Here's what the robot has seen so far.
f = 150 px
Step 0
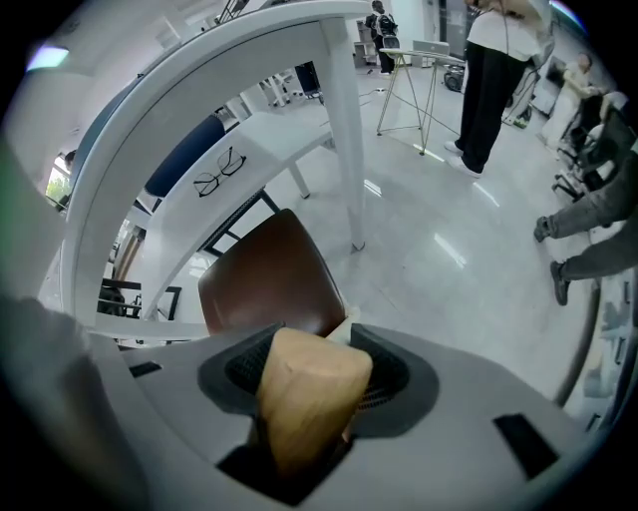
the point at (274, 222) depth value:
0.383 metres
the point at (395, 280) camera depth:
0.652 metres
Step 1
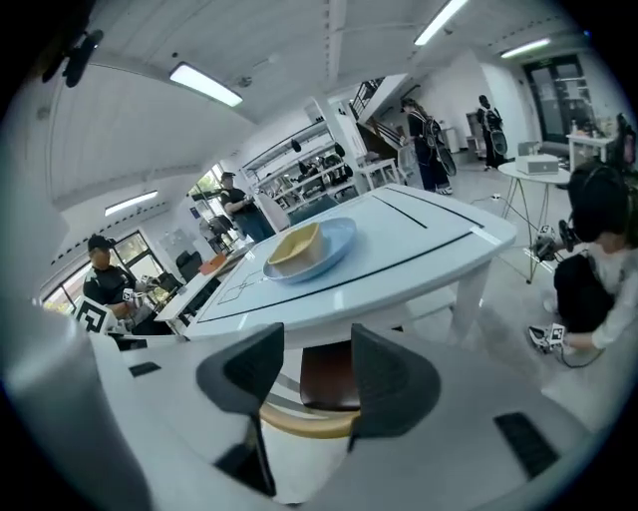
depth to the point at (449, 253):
0.178 metres
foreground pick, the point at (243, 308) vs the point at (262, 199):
the point at (243, 308)
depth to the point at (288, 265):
0.299 metres
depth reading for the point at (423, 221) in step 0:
0.699 metres
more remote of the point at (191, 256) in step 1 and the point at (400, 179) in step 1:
the point at (400, 179) in step 1
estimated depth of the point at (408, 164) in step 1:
2.127 metres
